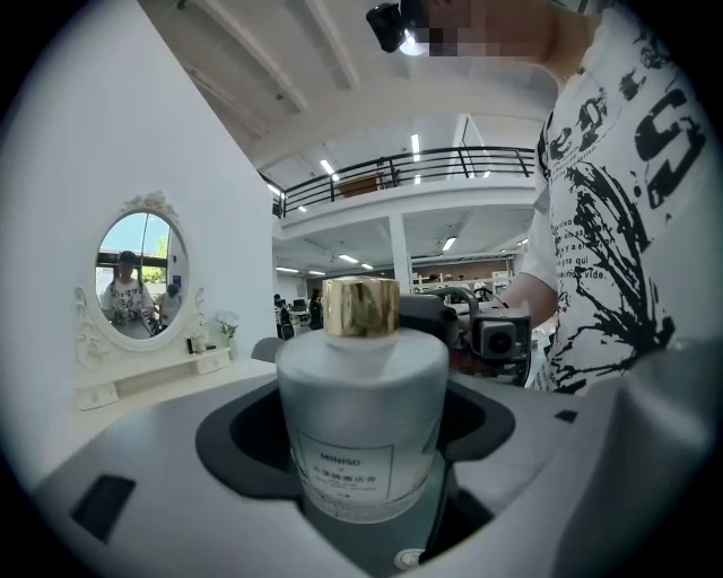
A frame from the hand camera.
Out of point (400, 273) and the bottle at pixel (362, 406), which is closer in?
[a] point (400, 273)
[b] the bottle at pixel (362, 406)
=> [b]
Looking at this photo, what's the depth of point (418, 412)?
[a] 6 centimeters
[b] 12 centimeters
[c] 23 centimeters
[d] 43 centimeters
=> [a]
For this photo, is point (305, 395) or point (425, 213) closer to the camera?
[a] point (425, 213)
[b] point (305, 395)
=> [b]
